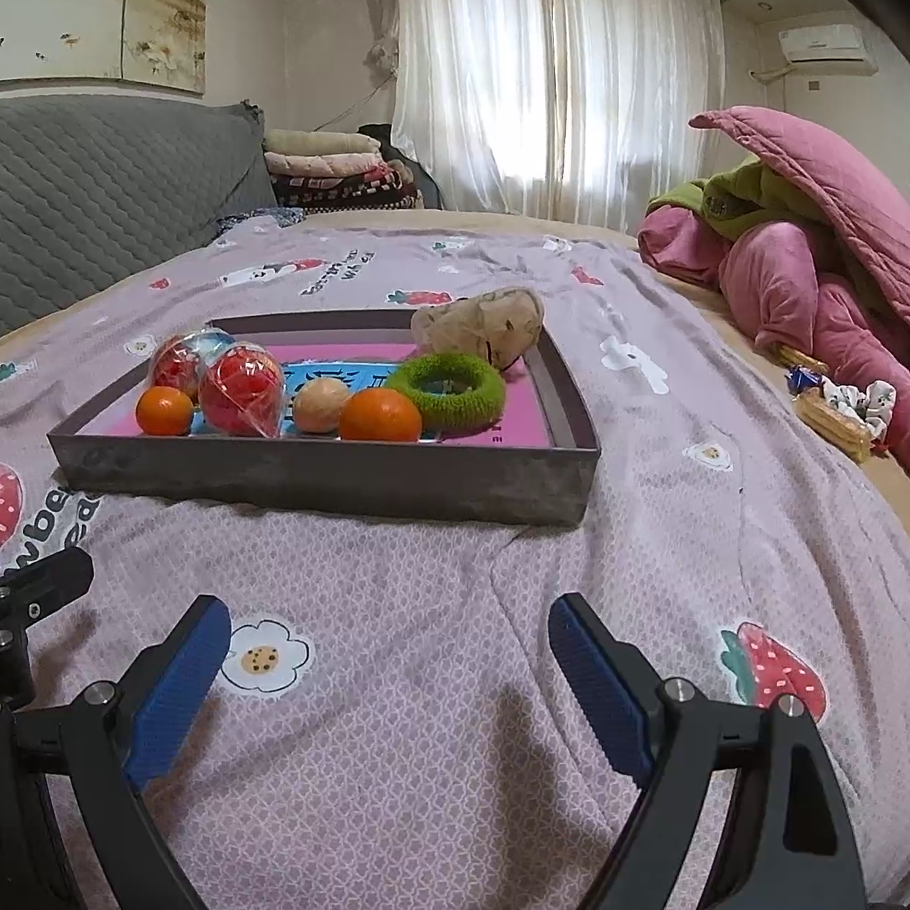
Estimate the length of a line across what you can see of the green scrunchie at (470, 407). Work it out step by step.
Physical size ≈ 6.8 cm
Opposite edges: (386, 386), (505, 397)
Size in the image = √((505 - 386)² + (397 - 386)²) = 120 px
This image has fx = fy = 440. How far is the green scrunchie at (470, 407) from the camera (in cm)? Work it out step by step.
Distance from the camera = focal length · physical size / size in the image = 440 · 6.8 / 120 = 24.9 cm
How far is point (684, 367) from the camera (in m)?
0.335
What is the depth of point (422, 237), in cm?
82.1
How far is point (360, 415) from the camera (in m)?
0.205
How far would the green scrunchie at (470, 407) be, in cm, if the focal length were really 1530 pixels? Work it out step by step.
Distance from the camera = focal length · physical size / size in the image = 1530 · 6.8 / 120 = 86.7 cm
